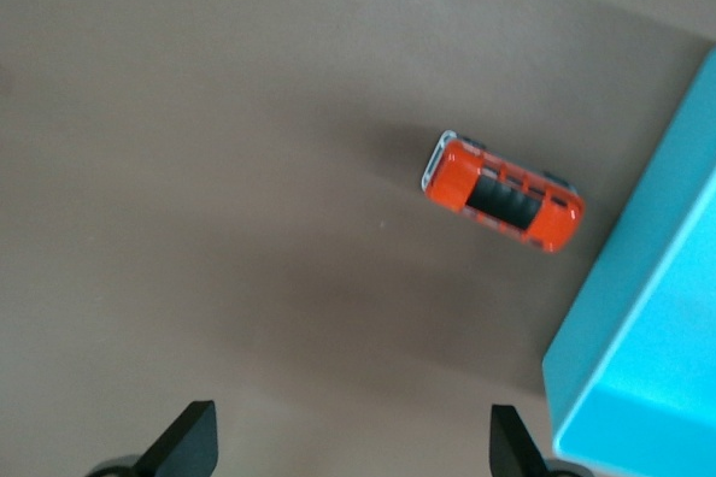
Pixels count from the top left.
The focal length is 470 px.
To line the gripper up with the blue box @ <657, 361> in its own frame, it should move 26.7 cm to the right and 8.0 cm down.
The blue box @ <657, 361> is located 38.2 cm from the end effector's fingertips.
